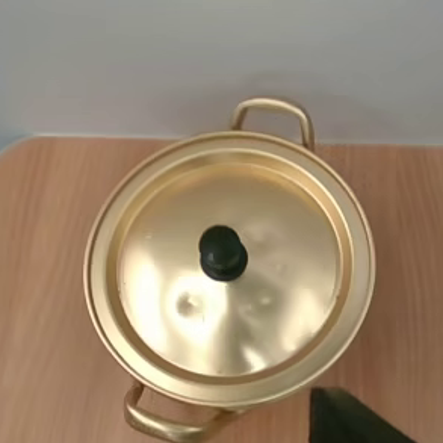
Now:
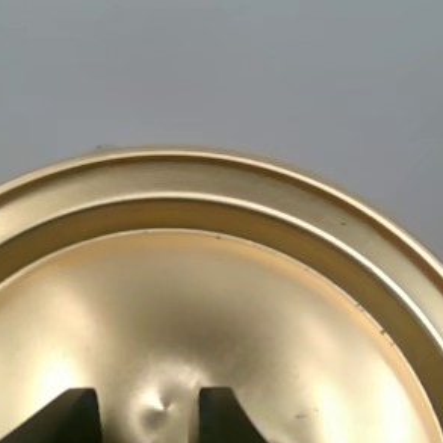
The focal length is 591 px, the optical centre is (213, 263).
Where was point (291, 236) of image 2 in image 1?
moved
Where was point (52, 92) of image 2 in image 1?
out of view
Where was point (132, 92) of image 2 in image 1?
out of view
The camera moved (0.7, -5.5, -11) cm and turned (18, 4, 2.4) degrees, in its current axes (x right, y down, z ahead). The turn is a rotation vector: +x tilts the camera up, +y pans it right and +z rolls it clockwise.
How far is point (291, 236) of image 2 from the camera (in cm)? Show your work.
Same point in image 1: it moved, so can't triangulate
Depth: about 14.5 cm
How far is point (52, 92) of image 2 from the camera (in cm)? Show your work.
Same point in image 1: out of view, so can't triangulate
Depth: about 32.1 cm
